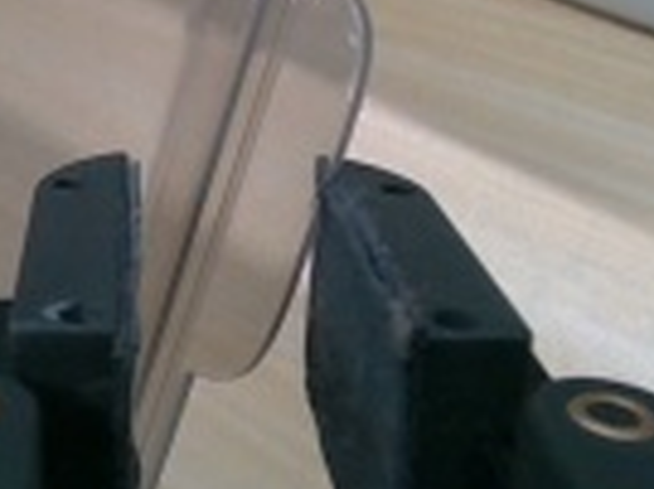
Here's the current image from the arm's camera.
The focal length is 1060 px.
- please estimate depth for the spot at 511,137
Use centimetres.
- 20.8 cm
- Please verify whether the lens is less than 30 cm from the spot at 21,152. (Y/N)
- Y
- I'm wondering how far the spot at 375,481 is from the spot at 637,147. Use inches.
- 5.4 in
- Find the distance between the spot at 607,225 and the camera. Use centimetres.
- 19.6 cm
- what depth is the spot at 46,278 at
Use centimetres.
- 7.6 cm
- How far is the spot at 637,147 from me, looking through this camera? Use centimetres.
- 20.3 cm
